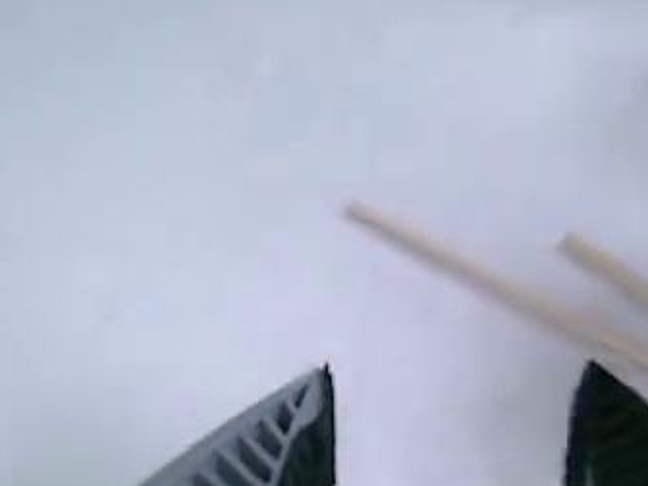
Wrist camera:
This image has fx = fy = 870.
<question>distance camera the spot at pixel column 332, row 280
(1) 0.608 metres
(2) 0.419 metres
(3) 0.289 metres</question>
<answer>3</answer>
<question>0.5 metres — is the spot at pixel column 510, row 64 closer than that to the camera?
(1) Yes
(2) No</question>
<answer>1</answer>
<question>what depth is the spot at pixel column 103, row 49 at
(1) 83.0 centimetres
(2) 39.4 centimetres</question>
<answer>2</answer>
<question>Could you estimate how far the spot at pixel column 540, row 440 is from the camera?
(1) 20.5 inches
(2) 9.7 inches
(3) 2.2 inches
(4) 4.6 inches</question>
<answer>2</answer>
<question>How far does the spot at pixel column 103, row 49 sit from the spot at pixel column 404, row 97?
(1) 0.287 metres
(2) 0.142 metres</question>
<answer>2</answer>
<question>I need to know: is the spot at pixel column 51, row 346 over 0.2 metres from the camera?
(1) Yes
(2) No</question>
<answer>1</answer>
